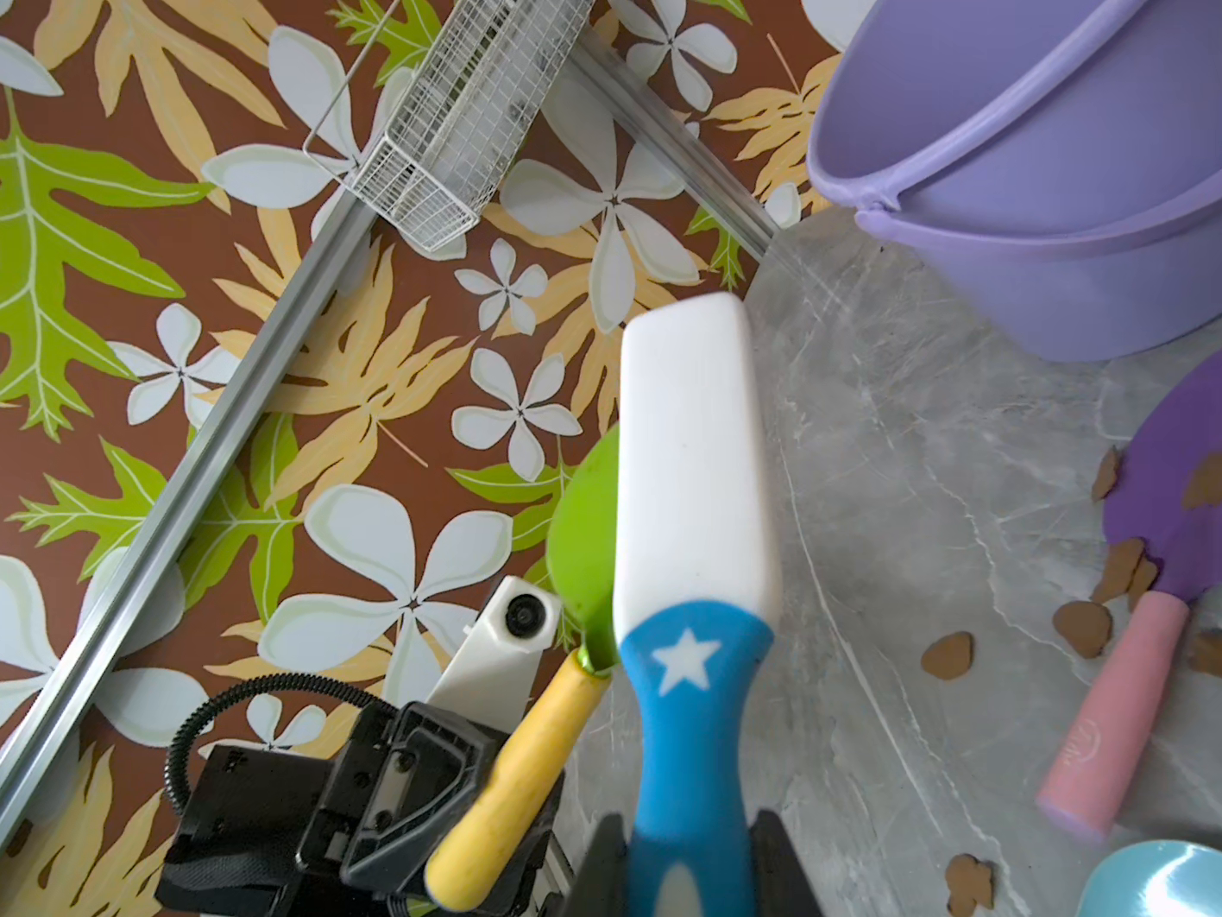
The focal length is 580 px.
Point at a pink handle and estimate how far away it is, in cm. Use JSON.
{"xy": [1089, 779], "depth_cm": 22.6}
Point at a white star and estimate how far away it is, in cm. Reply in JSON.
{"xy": [686, 656], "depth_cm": 10.1}
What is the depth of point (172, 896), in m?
0.266
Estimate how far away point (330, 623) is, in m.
0.595
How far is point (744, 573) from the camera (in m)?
0.110
